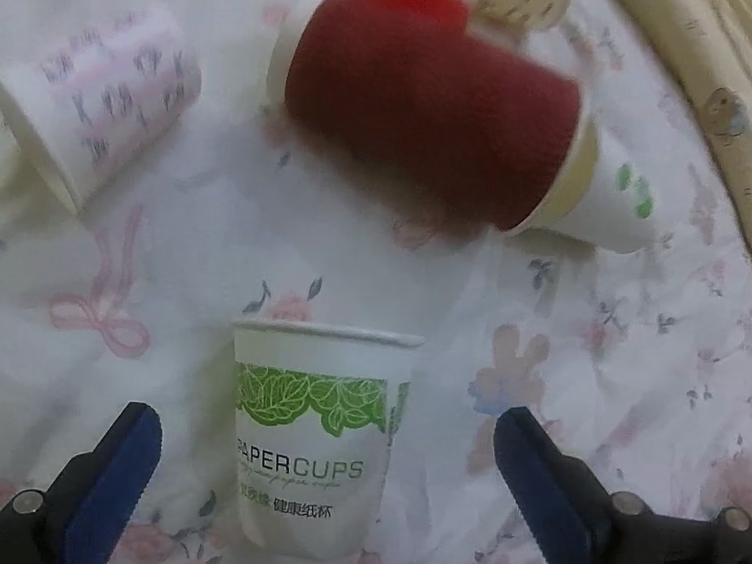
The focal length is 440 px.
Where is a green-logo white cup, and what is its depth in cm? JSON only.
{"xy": [321, 393], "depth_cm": 13.2}
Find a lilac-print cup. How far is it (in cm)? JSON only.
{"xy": [109, 88], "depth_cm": 12.9}
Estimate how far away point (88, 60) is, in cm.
12.3
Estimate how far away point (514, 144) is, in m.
0.15
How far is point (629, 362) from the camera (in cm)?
23.7
